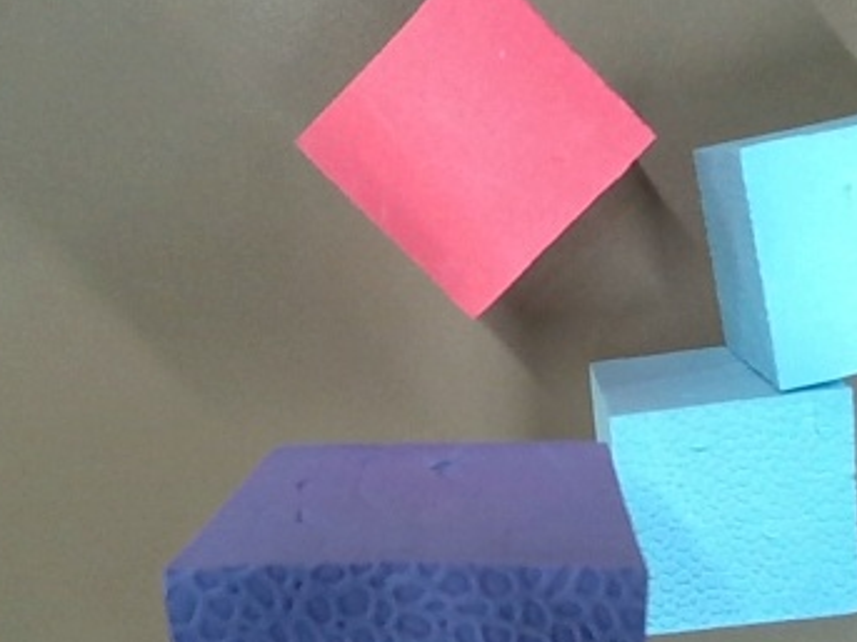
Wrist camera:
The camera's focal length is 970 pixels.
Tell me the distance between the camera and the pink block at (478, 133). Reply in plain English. 9 in, roughly.
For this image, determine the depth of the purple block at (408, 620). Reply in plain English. 5 in from the camera.
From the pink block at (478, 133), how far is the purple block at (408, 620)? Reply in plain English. Somewhere around 5 in.
